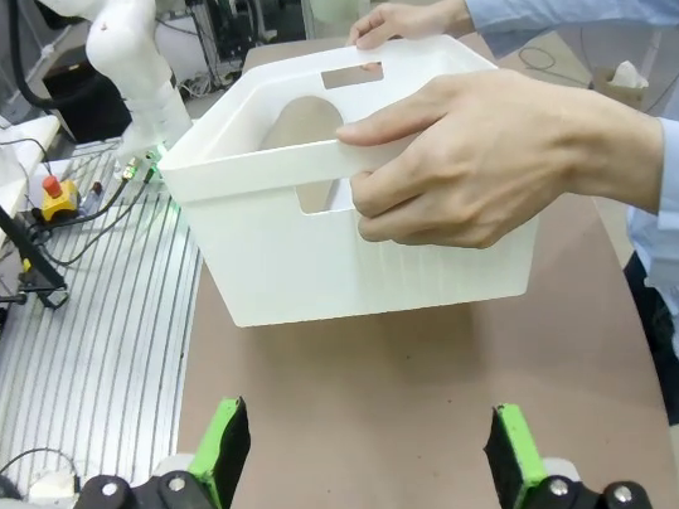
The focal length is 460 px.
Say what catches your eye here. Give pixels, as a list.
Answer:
- basket (313, 190)

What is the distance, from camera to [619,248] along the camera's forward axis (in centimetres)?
162.4

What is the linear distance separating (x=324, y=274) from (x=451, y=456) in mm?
268

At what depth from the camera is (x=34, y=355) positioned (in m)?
0.711

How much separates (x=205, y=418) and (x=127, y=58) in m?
0.601

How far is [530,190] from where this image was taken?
206 millimetres

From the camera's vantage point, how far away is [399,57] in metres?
0.530

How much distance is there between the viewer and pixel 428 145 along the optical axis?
20.5 centimetres

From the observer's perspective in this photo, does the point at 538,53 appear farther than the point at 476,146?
Yes

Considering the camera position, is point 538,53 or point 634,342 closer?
point 634,342

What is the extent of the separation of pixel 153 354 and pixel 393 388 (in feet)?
1.418

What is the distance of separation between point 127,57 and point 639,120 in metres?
0.757

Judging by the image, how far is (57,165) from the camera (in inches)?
40.57

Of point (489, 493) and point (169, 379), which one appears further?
point (169, 379)

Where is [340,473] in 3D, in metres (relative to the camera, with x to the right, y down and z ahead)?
(0.002, 0.235, 0.446)

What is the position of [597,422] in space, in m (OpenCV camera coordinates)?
(0.304, 0.194, 0.440)

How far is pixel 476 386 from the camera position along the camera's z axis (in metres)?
0.488

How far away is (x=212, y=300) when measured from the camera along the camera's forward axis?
590mm
